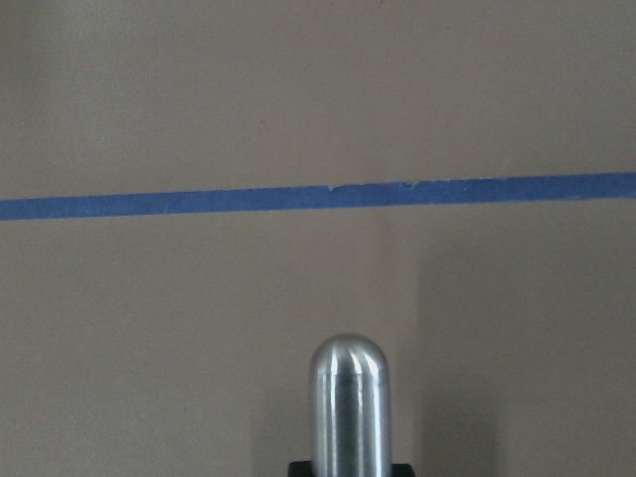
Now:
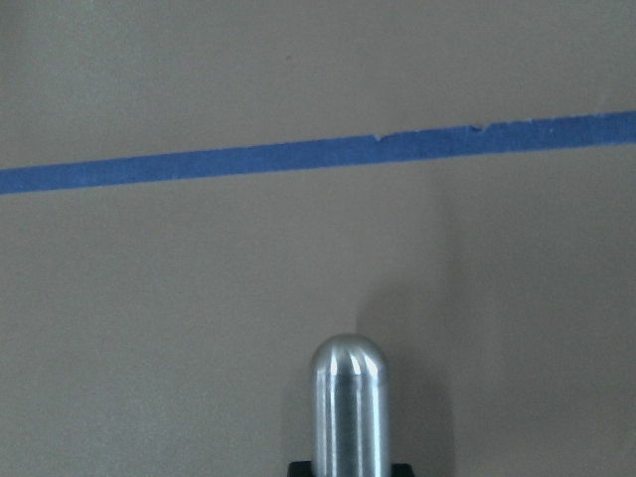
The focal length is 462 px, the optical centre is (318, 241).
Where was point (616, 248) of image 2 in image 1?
[514, 283]
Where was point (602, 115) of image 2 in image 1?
[504, 178]
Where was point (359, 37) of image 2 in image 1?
[318, 108]
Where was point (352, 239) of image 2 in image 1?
[308, 269]
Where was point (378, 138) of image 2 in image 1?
[331, 188]
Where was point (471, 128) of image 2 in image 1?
[403, 184]
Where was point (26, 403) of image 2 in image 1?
[23, 402]
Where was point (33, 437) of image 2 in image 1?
[27, 432]
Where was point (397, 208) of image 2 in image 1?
[344, 244]
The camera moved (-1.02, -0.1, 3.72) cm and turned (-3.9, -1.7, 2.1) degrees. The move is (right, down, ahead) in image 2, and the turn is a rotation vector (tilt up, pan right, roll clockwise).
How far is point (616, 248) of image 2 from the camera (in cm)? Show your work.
Same point in image 1: (514, 283)
Lens distortion: small
With the camera's turn undone = (514, 283) rotated by (3.9, 1.7, -2.1) degrees = (531, 244)
Disparity in x = 531 - 616 = -85 px
Pixels from centre = 531 - 318 = 213 px
Depth = (focal length × move right - pixels from centre × move ahead) / disparity = (462 × (-1.02) - 213 × 3.72) / (-85) = (-471.24 - 792.36) / (-85) = -1263.6 / (-85) = 14.9 cm
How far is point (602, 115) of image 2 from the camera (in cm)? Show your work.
Same point in image 1: (504, 178)
Lens distortion: small
With the camera's turn undone = (504, 178) rotated by (3.9, 1.7, -2.1) degrees = (519, 137)
Disparity in x = 519 - 602 = -83 px
Pixels from centre = 519 - 318 = 201 px
Depth = (focal length × move right - pixels from centre × move ahead) / disparity = (462 × (-1.02) - 201 × 3.72) / (-83) = (-471.24 - 747.72) / (-83) = -1218.96 / (-83) = 14.7 cm
